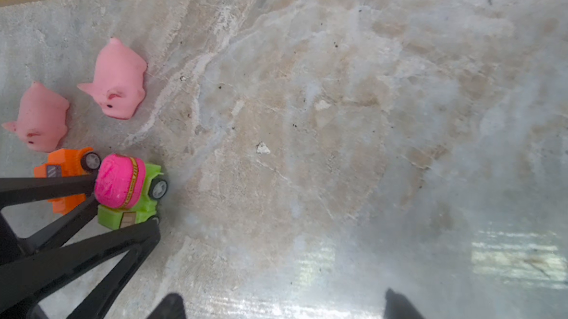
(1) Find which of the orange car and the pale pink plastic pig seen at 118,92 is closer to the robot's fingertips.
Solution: pale pink plastic pig
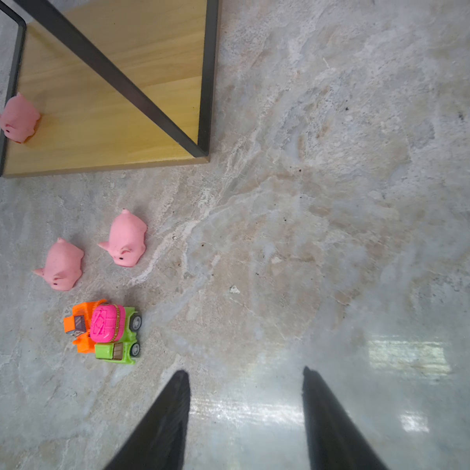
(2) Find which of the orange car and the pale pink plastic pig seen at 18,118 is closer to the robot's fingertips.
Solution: orange car
